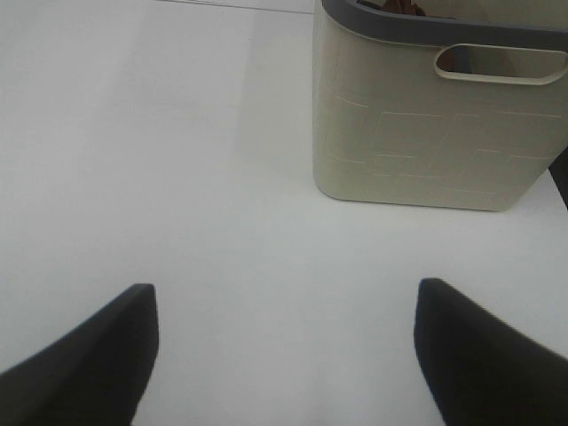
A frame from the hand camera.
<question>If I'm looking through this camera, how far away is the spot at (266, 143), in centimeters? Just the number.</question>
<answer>49.8</answer>
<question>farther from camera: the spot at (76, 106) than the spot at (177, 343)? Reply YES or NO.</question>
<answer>YES.</answer>
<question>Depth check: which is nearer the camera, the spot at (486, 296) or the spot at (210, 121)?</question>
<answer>spot at (486, 296)</answer>
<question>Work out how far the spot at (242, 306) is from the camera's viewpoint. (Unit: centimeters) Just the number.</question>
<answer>37.2</answer>
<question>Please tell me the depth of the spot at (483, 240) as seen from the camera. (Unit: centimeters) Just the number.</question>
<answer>43.1</answer>
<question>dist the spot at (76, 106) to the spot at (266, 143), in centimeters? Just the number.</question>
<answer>22.4</answer>
